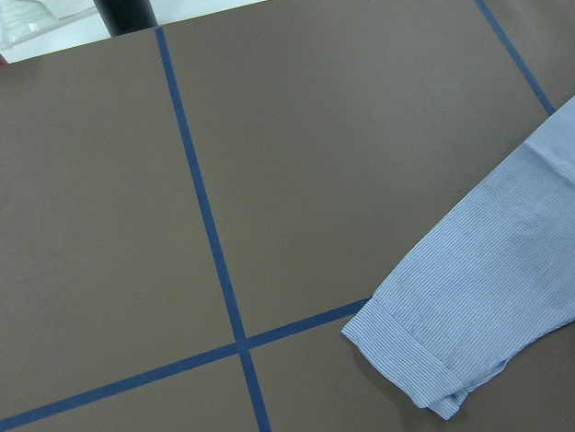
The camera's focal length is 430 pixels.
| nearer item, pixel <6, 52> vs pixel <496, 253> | pixel <496, 253> |
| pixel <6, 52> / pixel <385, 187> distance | 588 mm |
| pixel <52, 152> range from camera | 467 mm |
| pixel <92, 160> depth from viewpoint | 463 mm |
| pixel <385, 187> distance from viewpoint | 450 mm |
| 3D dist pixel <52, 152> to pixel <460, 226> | 439 mm |
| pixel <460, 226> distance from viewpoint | 432 mm |
